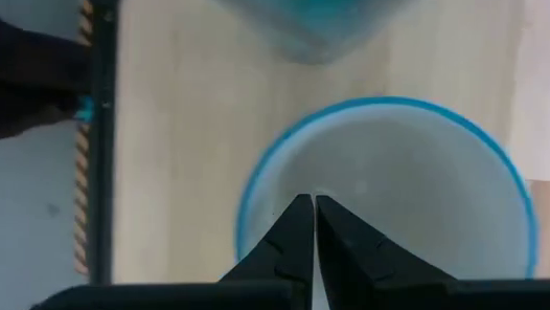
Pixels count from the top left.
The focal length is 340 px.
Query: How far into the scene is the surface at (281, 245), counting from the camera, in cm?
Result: Around 7.1 cm.
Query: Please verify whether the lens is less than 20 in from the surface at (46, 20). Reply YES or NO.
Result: NO.
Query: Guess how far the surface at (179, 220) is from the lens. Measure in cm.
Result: Around 26.6 cm.
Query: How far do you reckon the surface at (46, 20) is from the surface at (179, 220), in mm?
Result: Around 1156 mm.
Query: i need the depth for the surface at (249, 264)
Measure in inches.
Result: Around 2.5 in.
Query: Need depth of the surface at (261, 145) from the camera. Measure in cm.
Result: Around 25.2 cm.
